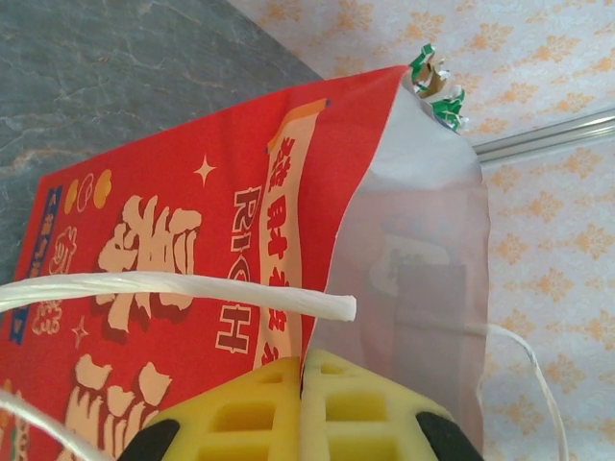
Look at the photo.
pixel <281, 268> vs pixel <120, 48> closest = pixel <281, 268>
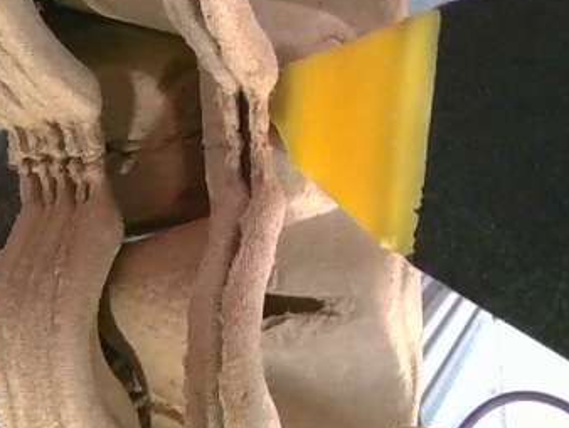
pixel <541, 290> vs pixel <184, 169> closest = pixel <541, 290>
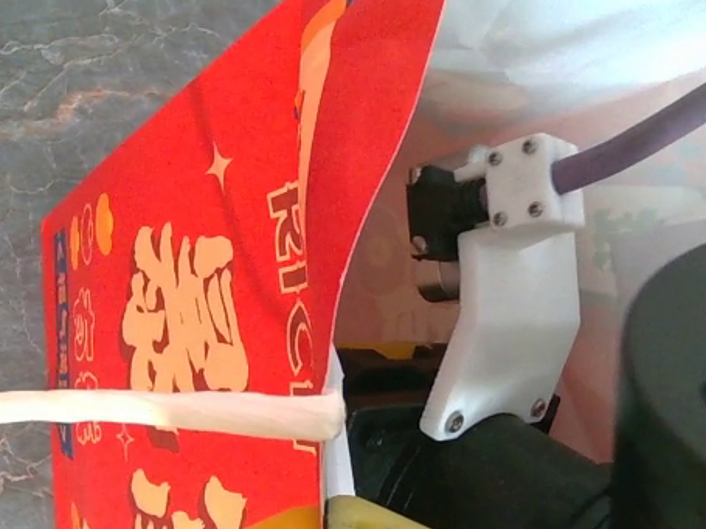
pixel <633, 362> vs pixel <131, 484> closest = pixel <633, 362>
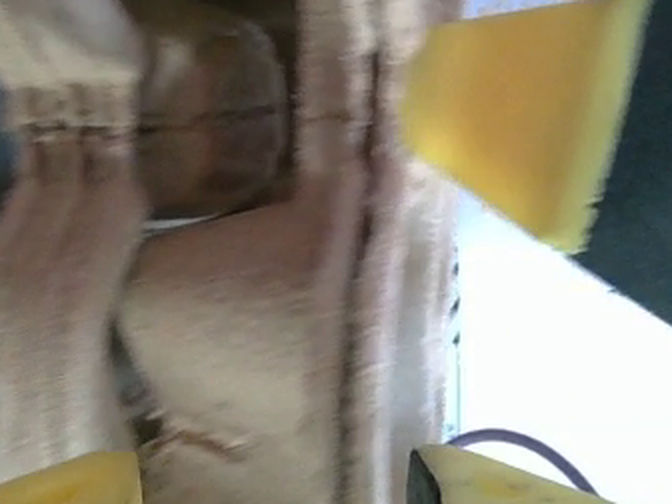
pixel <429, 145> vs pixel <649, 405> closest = pixel <429, 145>
